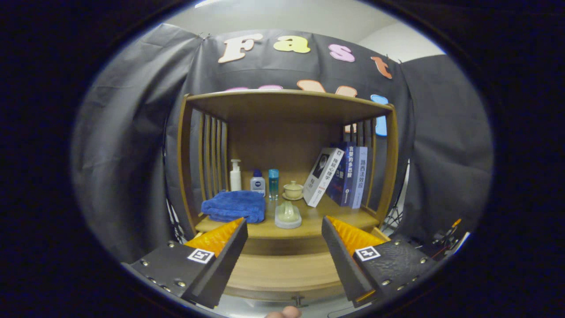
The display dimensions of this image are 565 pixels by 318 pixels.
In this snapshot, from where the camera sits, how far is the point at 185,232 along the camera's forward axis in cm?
61.7

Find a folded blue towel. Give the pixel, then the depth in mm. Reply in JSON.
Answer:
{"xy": [234, 206], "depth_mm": 355}

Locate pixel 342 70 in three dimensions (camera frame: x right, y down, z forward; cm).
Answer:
(34.9, -66.7, 64.8)

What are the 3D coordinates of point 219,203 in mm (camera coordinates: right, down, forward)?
(-181, 121, 355)

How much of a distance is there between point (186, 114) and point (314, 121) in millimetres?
483

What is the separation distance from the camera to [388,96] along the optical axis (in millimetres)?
691

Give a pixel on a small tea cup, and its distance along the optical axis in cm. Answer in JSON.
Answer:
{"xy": [292, 190], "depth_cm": 53.8}

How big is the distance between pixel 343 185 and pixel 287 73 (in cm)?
69.5

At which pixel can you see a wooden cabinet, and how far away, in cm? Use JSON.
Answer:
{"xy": [389, 159], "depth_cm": 33.6}

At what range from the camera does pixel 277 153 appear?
0.634 m

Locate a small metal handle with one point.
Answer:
(298, 301)

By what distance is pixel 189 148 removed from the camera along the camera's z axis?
29.9cm

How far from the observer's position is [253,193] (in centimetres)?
46.2

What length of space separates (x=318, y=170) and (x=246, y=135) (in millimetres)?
356

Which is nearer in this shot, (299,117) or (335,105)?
(335,105)

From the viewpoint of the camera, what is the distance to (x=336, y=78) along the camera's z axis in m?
0.652

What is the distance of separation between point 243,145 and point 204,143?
0.226m

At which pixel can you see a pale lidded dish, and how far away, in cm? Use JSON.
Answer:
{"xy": [288, 215], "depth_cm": 36.4}

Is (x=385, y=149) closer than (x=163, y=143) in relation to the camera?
No

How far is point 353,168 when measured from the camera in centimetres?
47.0

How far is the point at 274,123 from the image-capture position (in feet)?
2.027
